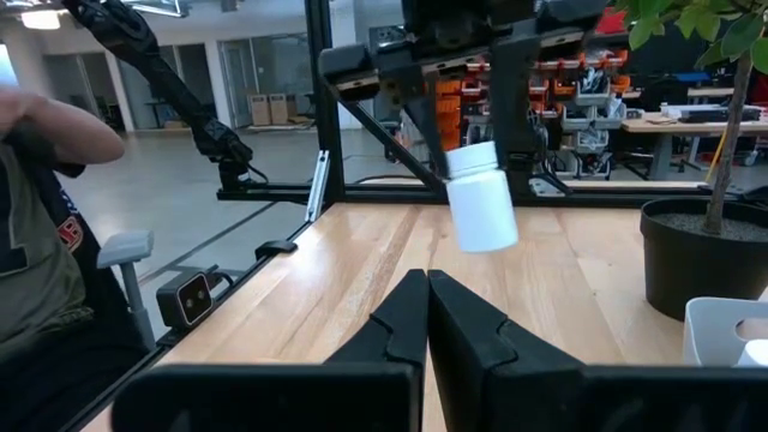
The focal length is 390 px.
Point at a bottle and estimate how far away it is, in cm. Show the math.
Location: (478, 186)
Opposite edges: (468, 146), (490, 249)
Size in pixels = √((490 − 468)² + (249 − 146)²) = 105 px
Physical size ≈ 6.7 cm
Depth = focal length × physical size / size in pixels = 390 × 6.7 / 105 = 24.9 cm
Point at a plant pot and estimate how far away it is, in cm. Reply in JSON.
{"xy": [700, 265], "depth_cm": 35.4}
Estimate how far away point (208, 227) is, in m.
2.93
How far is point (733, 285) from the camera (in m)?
0.35
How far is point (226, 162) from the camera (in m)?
0.83
